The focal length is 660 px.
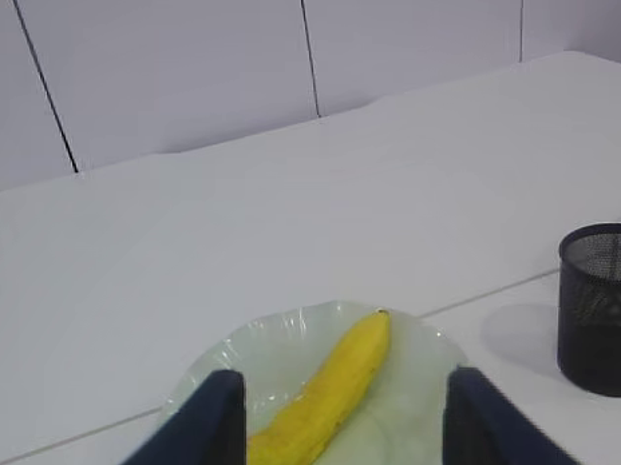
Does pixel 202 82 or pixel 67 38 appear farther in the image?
pixel 202 82

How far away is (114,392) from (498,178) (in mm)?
518

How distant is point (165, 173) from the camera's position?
3.266 ft

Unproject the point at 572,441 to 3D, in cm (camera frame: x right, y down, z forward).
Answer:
(18.1, 14.5, 45.1)

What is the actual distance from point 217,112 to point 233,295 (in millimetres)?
474

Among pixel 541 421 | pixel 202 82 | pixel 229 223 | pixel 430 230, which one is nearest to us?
pixel 541 421

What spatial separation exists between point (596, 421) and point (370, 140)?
1.988 feet

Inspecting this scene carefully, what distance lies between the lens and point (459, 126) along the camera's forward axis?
38.89 inches

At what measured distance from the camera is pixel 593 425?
461mm

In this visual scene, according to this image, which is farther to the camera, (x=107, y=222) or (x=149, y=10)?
(x=149, y=10)

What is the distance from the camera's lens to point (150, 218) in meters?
0.867

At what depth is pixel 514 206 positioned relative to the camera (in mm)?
753

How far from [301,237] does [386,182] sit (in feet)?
0.524

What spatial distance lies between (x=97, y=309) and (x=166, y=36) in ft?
1.554

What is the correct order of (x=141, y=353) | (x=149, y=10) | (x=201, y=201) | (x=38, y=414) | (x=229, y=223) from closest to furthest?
(x=38, y=414) < (x=141, y=353) < (x=229, y=223) < (x=201, y=201) < (x=149, y=10)

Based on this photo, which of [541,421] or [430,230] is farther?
[430,230]

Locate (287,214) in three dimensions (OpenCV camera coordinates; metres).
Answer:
(-0.029, -0.023, 0.821)

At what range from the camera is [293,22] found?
1.041m

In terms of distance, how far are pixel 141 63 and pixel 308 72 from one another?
0.265 metres

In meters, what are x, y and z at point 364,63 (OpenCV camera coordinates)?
(0.092, -0.285, 1.113)

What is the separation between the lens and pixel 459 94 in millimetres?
1109

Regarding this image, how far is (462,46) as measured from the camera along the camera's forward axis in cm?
115.9

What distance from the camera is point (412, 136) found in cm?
97.8
